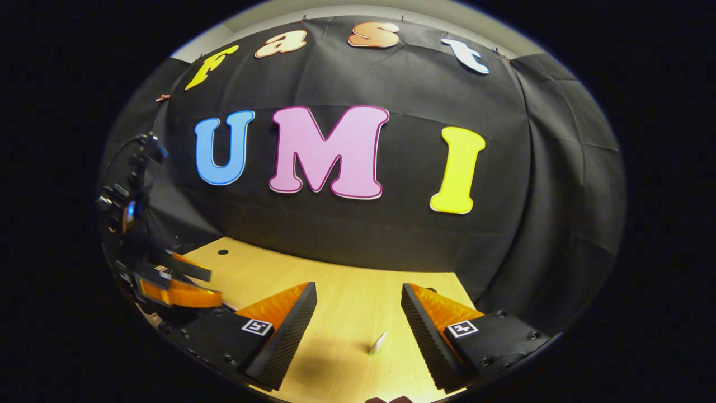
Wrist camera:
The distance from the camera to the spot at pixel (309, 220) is 58.4 cm.
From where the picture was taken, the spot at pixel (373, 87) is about 44.3 cm away.
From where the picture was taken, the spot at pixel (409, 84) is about 43.1 cm away.
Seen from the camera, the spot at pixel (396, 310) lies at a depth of 42.4 cm.
